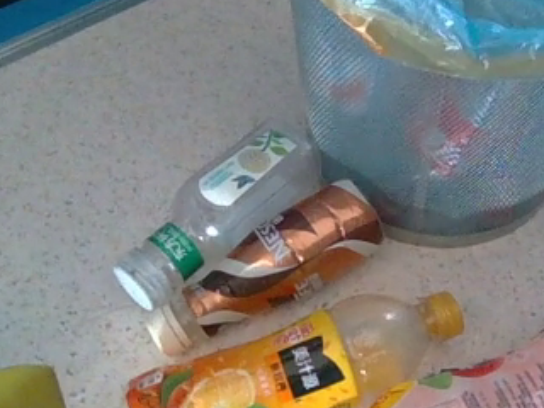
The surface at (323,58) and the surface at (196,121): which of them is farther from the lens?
the surface at (196,121)
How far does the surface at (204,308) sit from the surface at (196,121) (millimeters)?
209 millimetres
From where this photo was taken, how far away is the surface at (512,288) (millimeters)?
473 millimetres
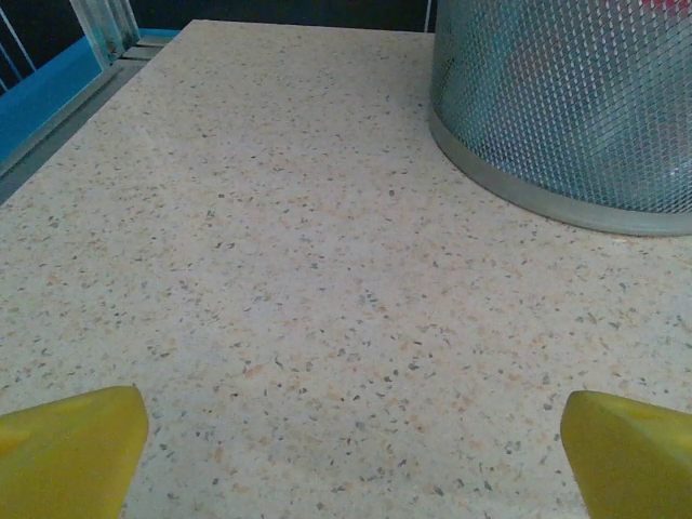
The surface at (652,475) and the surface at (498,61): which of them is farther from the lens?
the surface at (498,61)
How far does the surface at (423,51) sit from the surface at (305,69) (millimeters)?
110 millimetres
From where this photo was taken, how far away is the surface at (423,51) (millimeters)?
375 millimetres
